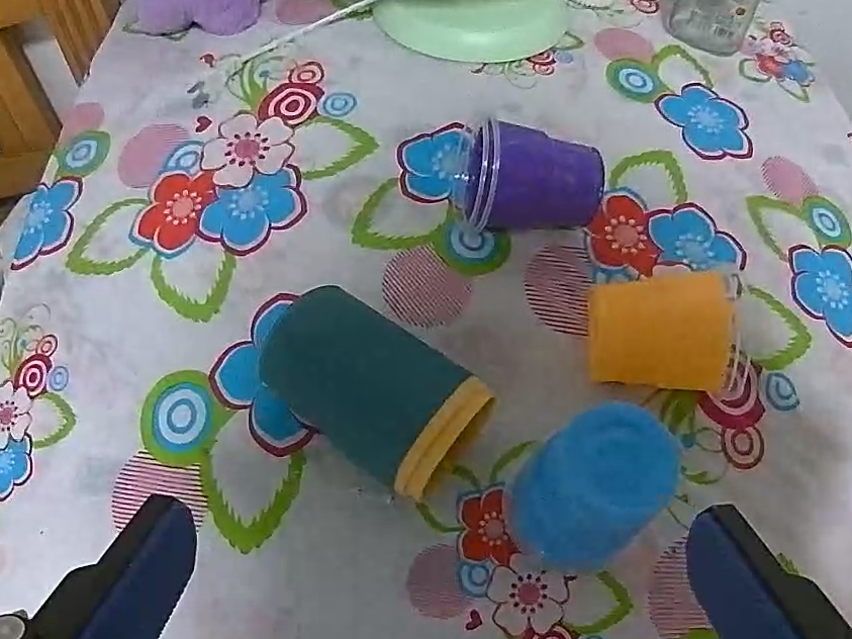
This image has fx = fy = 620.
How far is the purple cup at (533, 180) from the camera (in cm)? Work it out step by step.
True size ≈ 5.9 cm
Edge pixels: (524, 229), (543, 132)
Size in the image = sqrt((543 - 524)^2 + (229 - 132)^2) = 99 px
Distance = focal length * true size / size in the image = 620 * 5.9 / 99 = 36.9 cm
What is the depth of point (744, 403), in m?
0.341
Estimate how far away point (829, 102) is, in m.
0.490
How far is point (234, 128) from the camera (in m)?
0.436
